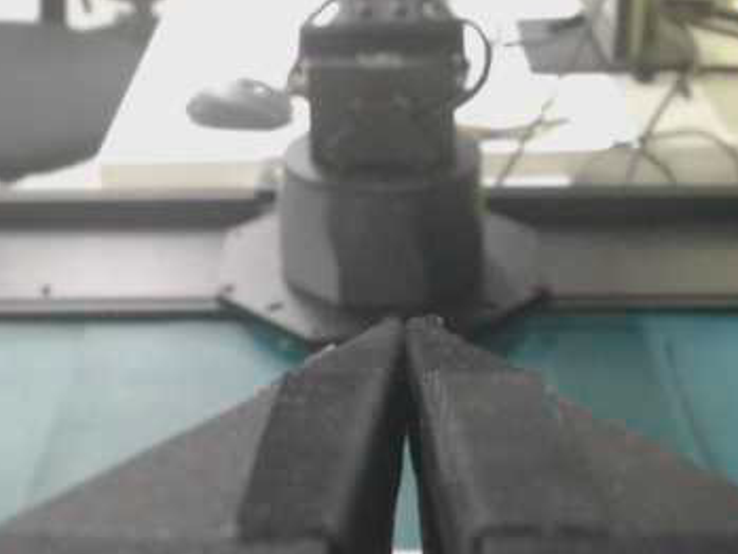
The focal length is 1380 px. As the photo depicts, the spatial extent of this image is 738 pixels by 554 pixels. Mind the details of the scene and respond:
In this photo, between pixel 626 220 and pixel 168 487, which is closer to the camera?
pixel 168 487

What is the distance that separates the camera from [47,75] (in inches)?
80.36

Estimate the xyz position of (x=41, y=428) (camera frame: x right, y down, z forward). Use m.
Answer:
(-0.172, 0.079, 0.719)

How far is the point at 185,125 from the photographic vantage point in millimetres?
1258

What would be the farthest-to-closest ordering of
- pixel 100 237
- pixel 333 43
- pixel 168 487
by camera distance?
pixel 100 237 > pixel 333 43 > pixel 168 487

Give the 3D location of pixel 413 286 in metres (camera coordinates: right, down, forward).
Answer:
(0.026, 0.006, 0.791)

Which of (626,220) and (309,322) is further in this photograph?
(626,220)

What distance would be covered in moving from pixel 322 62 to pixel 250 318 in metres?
0.156

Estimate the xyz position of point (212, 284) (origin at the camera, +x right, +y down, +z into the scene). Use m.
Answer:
(-0.099, 0.005, 0.868)

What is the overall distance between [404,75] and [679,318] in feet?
0.752

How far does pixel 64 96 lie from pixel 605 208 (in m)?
1.181

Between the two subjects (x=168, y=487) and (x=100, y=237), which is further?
(x=100, y=237)

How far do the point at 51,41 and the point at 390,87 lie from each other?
60.66 inches

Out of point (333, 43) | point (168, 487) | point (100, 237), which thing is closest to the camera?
point (168, 487)

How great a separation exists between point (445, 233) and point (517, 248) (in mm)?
101

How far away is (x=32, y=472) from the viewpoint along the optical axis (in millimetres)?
683

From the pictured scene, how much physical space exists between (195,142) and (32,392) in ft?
1.651

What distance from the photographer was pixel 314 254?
0.802 meters

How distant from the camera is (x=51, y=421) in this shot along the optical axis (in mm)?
725

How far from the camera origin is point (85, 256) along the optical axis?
906 millimetres

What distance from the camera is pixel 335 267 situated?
0.794 meters

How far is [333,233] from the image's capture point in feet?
2.581

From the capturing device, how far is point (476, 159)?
805mm
